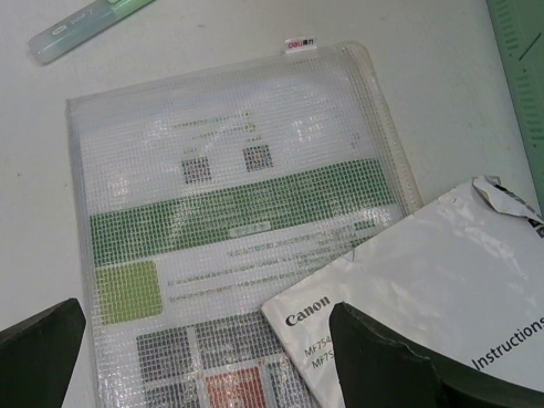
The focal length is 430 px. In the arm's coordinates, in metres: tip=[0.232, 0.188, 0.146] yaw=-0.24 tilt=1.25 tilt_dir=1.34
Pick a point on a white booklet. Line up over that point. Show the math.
White booklet: at (472, 278)
Spot straight below the gripper: (215, 363)
Offset right in the picture ≈ 0.157 m
Offset up in the picture ≈ 0.049 m
Picture right, in the arm's axes = (cos(yaw), sin(yaw)) = (cos(-0.24), sin(-0.24)) = (0.971, -0.238)
Picture up, in the arm's axes = (-sin(yaw), cos(yaw)) = (0.238, 0.971)
Move = offset right * picture right + offset up * picture up = 0.157 * (0.971, -0.238) + 0.049 * (0.238, 0.971) = (0.164, 0.010) m
New position = tip + move = (0.232, 0.188) + (0.164, 0.010) = (0.396, 0.198) m
Length of the move = sqrt(0.164^2 + 0.010^2) = 0.164 m
Lined up before the move (within 0.02 m)? 0.164 >= 0.02, so no
